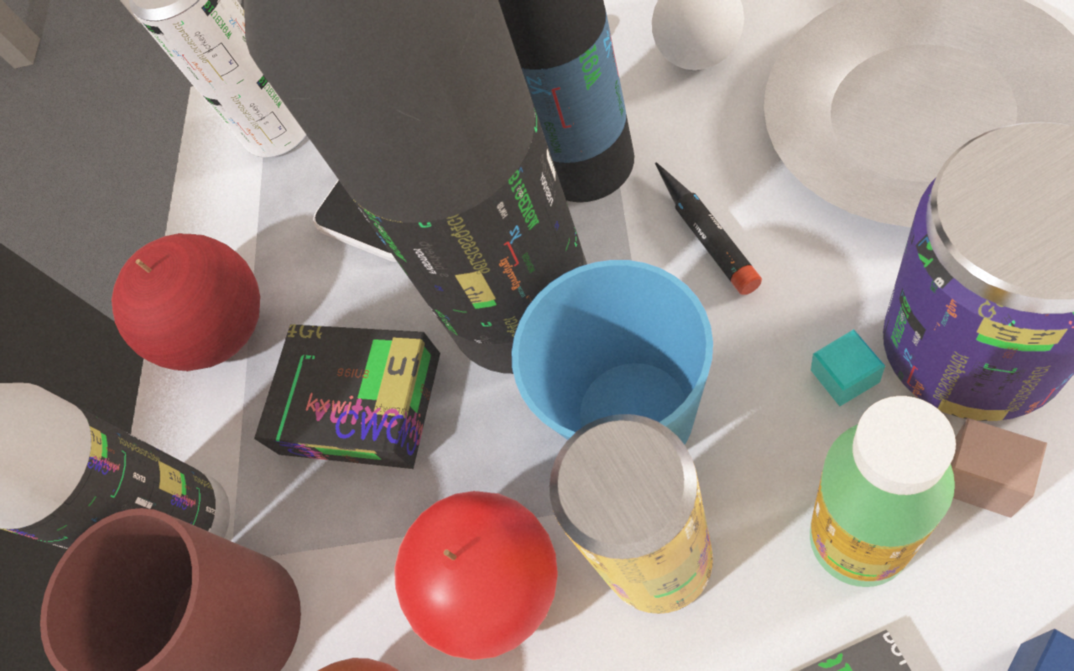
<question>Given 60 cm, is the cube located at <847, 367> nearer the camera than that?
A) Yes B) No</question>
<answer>A) Yes</answer>
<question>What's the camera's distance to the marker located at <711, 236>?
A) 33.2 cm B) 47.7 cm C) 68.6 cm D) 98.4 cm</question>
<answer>B) 47.7 cm</answer>
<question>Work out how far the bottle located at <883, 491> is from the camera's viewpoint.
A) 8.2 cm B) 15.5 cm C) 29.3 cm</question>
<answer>C) 29.3 cm</answer>
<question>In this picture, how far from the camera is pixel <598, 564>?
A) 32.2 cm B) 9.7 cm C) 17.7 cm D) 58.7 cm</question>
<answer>A) 32.2 cm</answer>
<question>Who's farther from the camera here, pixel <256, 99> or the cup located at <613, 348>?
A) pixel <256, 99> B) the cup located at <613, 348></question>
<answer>A) pixel <256, 99></answer>
